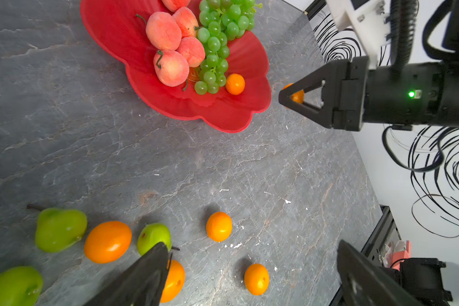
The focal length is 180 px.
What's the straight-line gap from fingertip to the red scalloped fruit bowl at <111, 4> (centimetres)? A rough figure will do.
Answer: approximately 27 cm
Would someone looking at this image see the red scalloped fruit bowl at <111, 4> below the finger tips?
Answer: no
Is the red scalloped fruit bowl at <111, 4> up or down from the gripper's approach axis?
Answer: up
